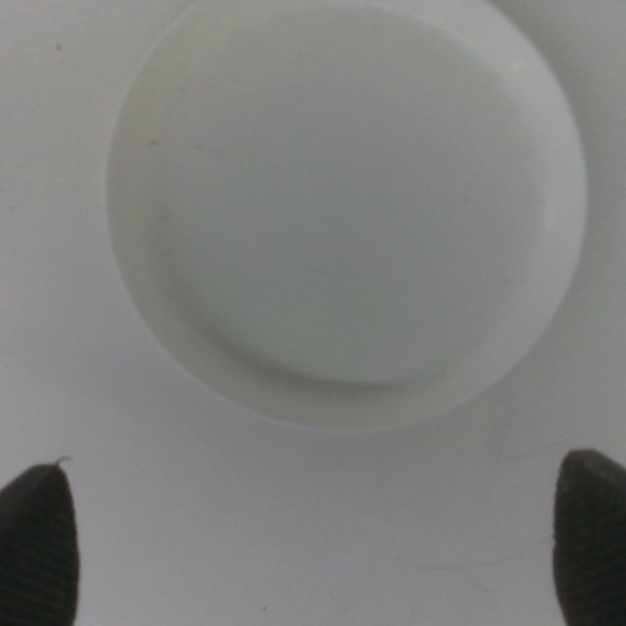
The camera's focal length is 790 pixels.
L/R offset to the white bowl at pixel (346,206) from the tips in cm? Right by 1.9 centimetres.
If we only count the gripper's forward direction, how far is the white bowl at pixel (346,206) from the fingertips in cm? 20.7 centimetres.
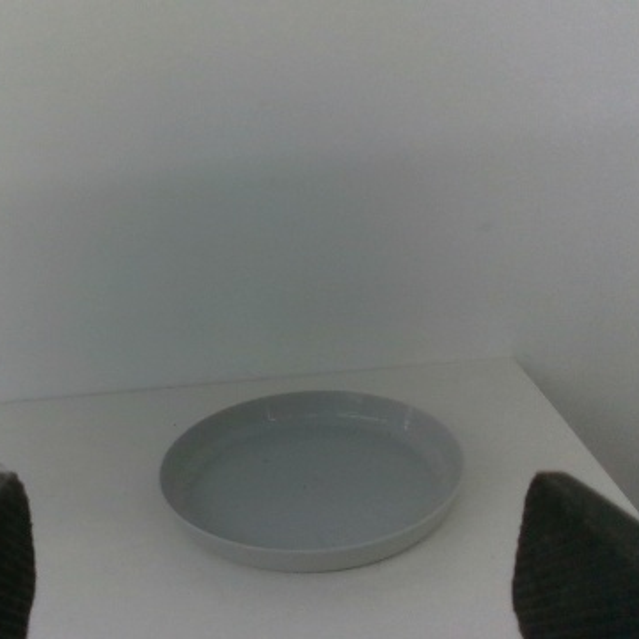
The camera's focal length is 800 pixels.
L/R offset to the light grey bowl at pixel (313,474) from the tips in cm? Right by 4.6 centimetres.
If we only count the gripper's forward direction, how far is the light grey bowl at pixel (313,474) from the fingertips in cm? 34.7 centimetres.
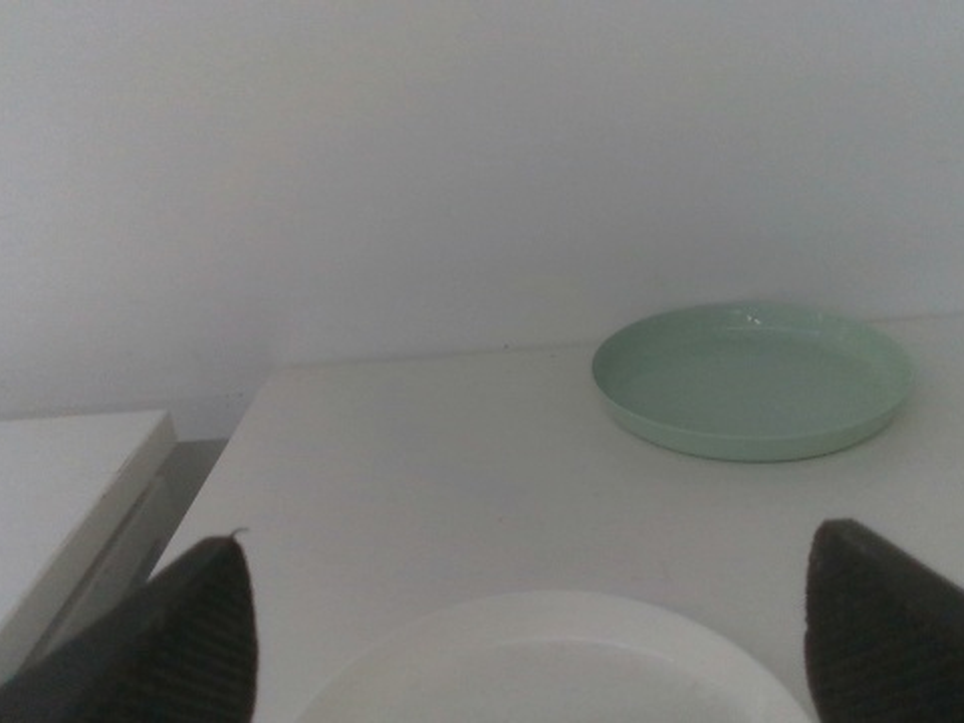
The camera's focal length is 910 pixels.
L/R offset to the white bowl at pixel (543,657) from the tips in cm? Right by 1.2 centimetres.
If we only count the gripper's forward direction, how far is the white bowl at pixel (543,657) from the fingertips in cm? 19.8 centimetres.
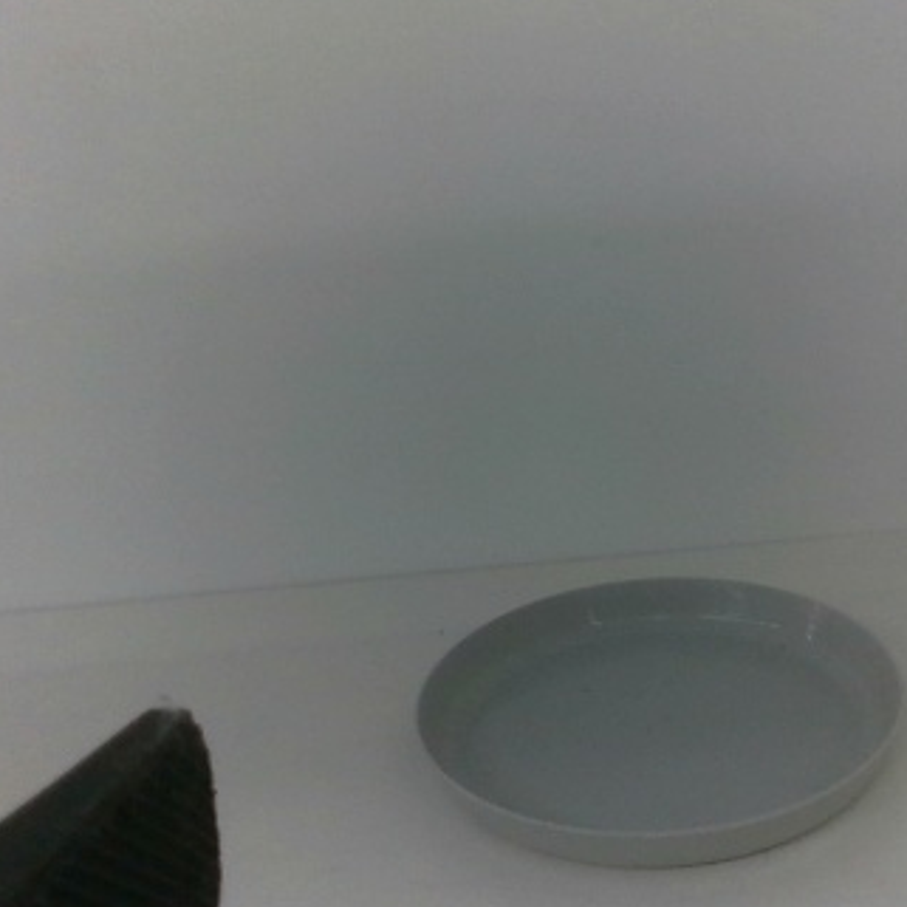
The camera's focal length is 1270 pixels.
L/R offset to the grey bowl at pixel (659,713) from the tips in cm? Right by 4.5 centimetres.
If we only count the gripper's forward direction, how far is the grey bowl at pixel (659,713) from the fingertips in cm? 34.6 centimetres.
